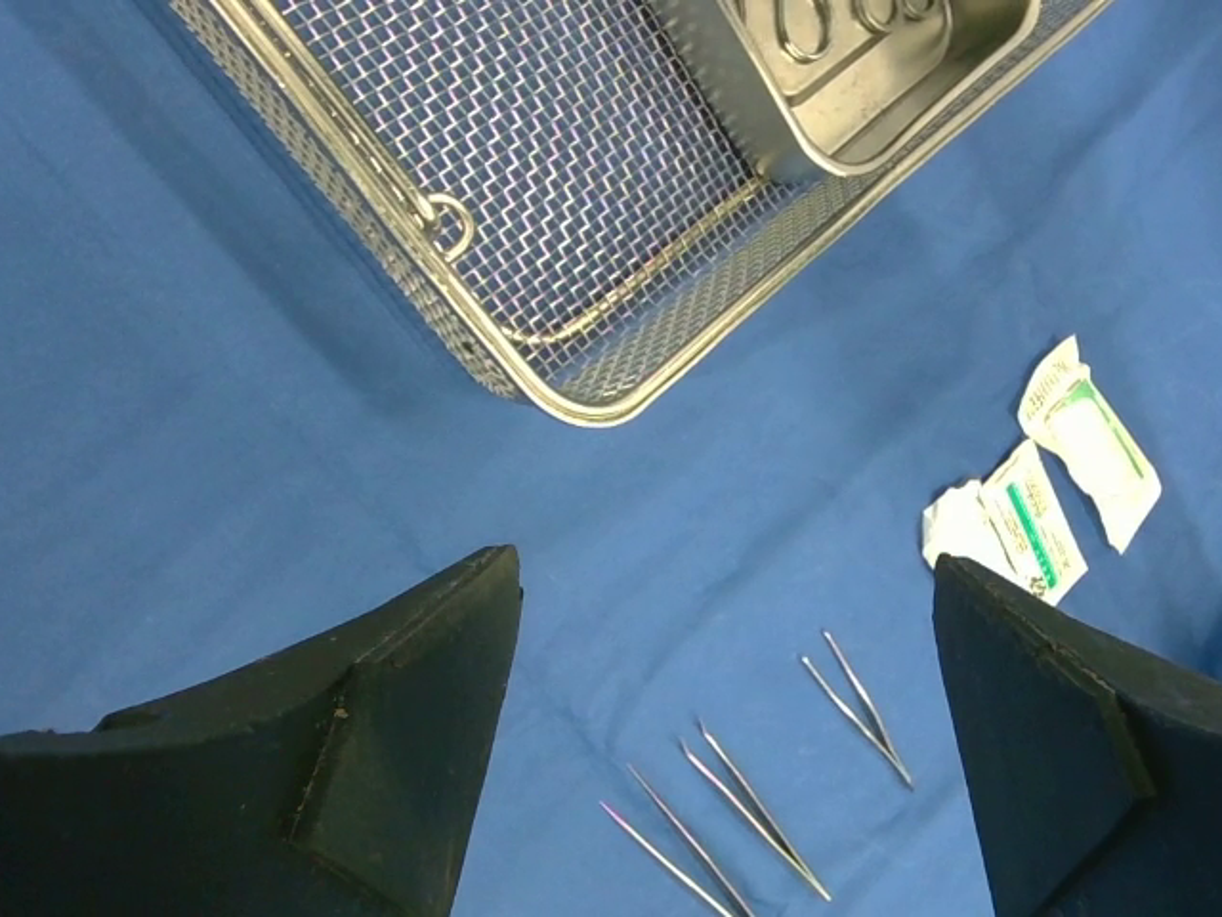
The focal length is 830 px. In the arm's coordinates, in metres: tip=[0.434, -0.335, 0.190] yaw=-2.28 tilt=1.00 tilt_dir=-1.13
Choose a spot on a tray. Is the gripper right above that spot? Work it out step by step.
Tray: at (829, 75)
Going straight down, the gripper lands at: (479, 517)
Error right in the picture ≈ 0.145 m
Error up in the picture ≈ 0.185 m
Picture right, in the arm's axes = (cos(yaw), sin(yaw)) = (cos(-2.28), sin(-2.28)) = (-0.651, -0.759)
Picture up, in the arm's axes = (-sin(yaw), cos(yaw)) = (0.759, -0.651)
Move = error right × picture right + error up × picture up = 0.145 × (-0.651, -0.759) + 0.185 × (0.759, -0.651) = (0.046, -0.230) m
New position = tip + move = (0.434, -0.335) + (0.046, -0.230) = (0.480, -0.565) m
Distance to move = √(0.046² + (-0.230)²) = 0.235 m
Lined up (within 0.02 m)? 0.235 ≥ 0.02, so no
